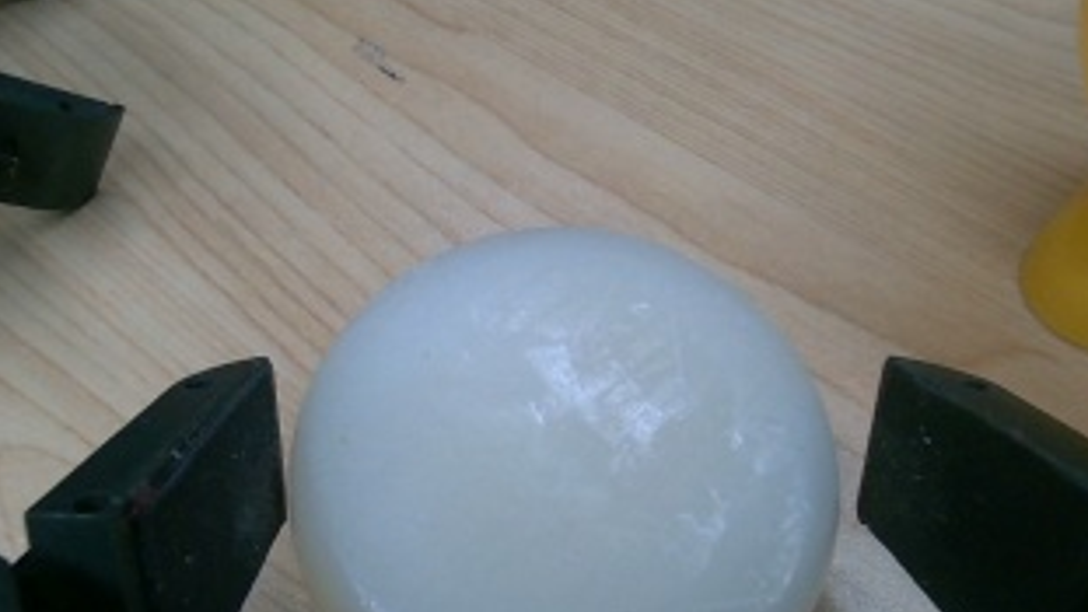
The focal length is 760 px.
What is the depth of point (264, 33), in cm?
18.0
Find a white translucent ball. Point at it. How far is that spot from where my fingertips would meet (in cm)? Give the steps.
Where the fingertips would meet: pixel (569, 432), depth ≈ 11.2 cm
White translucent ball: pixel (564, 463), depth ≈ 8.3 cm
Ahead = object depth − fingertip depth = 8.3 − 11.2 = -2.9 cm
Right of the fingertips ≈ -0.3 cm
Down from the fingertips ≈ 0.1 cm
Straight-line distance = √(ahead² + right² + down²) = √((-2.9)² + (-0.3)² + 0.1²) = 2.9 cm
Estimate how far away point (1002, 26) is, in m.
0.17
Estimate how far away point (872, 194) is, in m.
0.14
